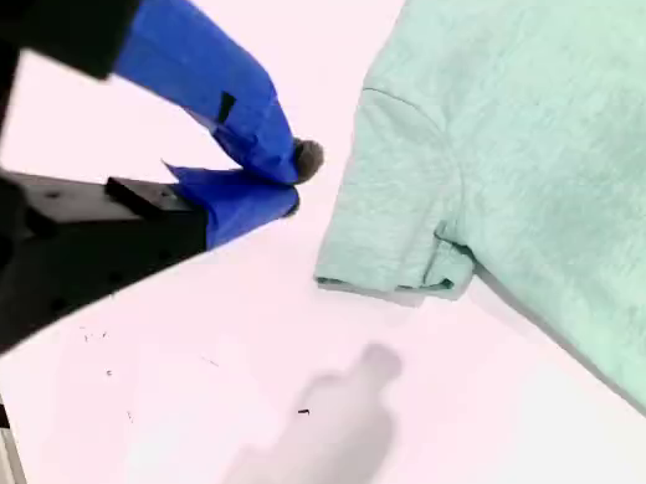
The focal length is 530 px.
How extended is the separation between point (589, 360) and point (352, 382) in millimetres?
78

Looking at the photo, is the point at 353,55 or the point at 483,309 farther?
the point at 353,55

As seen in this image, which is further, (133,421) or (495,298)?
(133,421)

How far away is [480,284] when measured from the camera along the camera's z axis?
17.3cm

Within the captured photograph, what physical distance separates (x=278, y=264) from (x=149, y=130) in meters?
0.148

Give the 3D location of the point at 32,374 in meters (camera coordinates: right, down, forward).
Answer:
(-0.158, 0.079, 0.313)

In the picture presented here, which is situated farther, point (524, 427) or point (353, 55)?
point (353, 55)

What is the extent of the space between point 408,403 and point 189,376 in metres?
0.106

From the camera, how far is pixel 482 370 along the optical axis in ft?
0.543

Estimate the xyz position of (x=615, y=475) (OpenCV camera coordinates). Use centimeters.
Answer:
(7.4, 6.5, 13.9)

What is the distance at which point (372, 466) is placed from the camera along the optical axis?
7.04 inches

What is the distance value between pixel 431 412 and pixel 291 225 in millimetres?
101

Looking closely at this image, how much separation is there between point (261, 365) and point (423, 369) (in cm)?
7.0

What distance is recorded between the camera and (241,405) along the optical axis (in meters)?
0.217

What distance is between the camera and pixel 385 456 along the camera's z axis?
0.581 ft

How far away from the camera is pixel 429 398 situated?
0.173 metres

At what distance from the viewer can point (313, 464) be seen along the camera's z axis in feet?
0.628

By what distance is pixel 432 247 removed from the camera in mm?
178

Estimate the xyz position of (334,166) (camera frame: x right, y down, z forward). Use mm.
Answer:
(5, -35, 223)

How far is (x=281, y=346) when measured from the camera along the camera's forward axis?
8.43 inches

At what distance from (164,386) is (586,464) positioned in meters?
0.173
